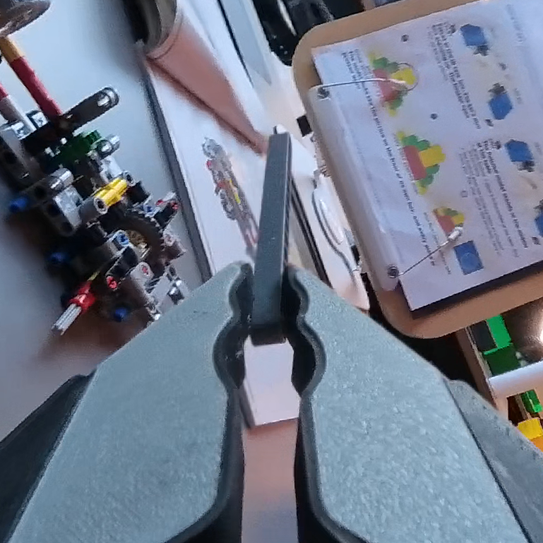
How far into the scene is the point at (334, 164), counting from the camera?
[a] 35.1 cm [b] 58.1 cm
b
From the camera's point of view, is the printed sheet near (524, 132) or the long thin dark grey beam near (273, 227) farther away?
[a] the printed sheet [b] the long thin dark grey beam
a
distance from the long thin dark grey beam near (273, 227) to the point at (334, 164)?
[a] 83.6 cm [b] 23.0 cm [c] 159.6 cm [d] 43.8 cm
d
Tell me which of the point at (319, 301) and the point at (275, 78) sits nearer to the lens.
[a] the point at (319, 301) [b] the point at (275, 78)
a
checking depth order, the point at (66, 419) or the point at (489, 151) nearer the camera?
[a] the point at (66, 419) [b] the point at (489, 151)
a
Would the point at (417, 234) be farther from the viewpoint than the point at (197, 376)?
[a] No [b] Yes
b
